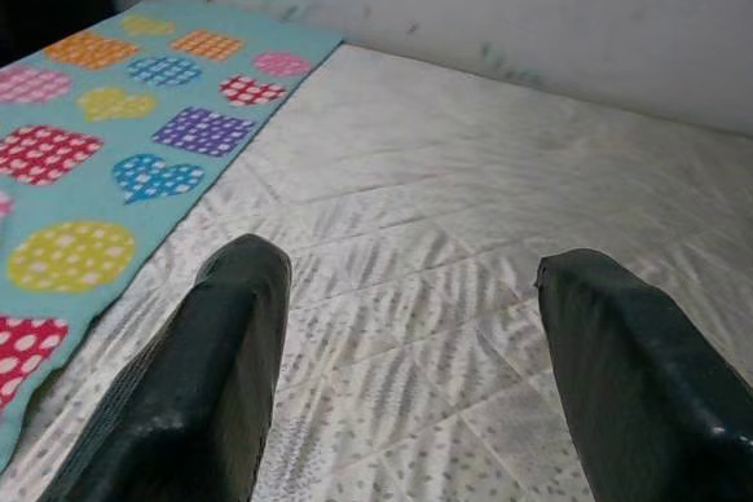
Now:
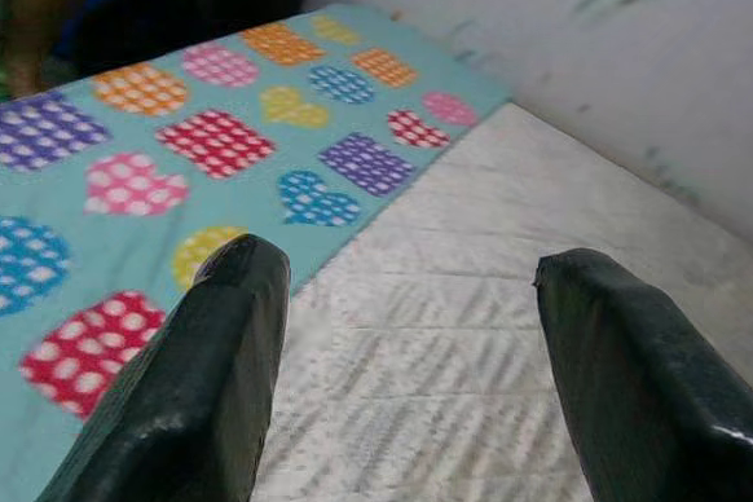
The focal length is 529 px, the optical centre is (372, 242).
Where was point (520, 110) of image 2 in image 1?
[354, 48]
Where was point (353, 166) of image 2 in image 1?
[190, 137]
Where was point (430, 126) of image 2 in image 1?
[265, 83]
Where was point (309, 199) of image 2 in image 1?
[148, 177]
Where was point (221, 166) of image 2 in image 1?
[46, 172]
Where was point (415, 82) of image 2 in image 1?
[243, 49]
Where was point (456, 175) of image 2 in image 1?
[299, 118]
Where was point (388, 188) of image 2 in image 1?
[230, 146]
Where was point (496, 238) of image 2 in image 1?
[349, 161]
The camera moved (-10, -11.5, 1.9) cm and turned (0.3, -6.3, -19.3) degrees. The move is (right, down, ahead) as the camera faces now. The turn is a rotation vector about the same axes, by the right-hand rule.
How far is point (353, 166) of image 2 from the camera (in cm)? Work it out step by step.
In image 1: (190, 137)
Lens distortion: small
Without the rotation = (190, 137) rotated by (-0.3, 6.3, 19.3) degrees = (295, 99)
Shift in y = 99 - 166 = -67 px
Pixels from centre = 99 - 242 = -143 px
Depth = (focal length × move down - pixels from centre × move ahead) / shift = (529 × (-11.5) - (-143) × 1.9) / (-67) = (-6083.5 - (-271.7)) / (-67) = -5811.8 / (-67) = 86.7 cm
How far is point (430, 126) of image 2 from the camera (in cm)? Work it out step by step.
In image 1: (265, 83)
Lens distortion: small
Without the rotation = (265, 83) rotated by (-0.3, 6.3, 19.3) degrees = (381, 71)
Shift in y = 71 - 126 = -55 px
Pixels from centre = 71 - 242 = -171 px
Depth = (focal length × move down - pixels from centre × move ahead) / shift = (529 × (-11.5) - (-171) × 1.9) / (-55) = (-6083.5 - (-324.9)) / (-55) = -5758.6 / (-55) = 104.7 cm
